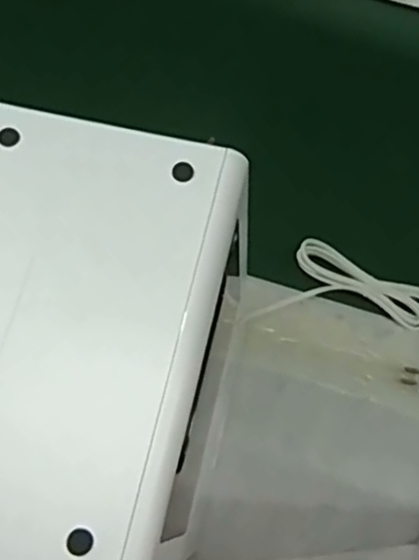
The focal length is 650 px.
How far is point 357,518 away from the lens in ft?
1.864

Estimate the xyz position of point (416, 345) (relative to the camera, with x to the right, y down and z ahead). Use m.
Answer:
(0.204, 0.065, 0.616)

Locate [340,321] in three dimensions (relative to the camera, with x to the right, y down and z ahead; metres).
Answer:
(0.131, 0.042, 0.630)

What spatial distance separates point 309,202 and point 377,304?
13.6cm

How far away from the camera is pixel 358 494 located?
575 mm

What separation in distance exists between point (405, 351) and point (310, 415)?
0.112 m

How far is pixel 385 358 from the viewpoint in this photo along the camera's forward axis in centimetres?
61.4

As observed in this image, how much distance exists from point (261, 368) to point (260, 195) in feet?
0.617

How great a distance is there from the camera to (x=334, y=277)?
2.090ft

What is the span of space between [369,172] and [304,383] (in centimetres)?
23.8

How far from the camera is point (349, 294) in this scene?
633 mm

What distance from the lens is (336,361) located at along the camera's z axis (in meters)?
0.619

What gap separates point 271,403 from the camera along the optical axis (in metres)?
0.613

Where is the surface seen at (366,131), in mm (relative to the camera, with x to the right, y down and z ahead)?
(169, -157, 680)

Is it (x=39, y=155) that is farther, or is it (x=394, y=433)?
(x=394, y=433)

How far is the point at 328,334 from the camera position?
0.627 meters

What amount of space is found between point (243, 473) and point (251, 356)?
109 millimetres

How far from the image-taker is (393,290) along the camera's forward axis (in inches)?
25.08

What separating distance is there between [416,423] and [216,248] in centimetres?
37.2
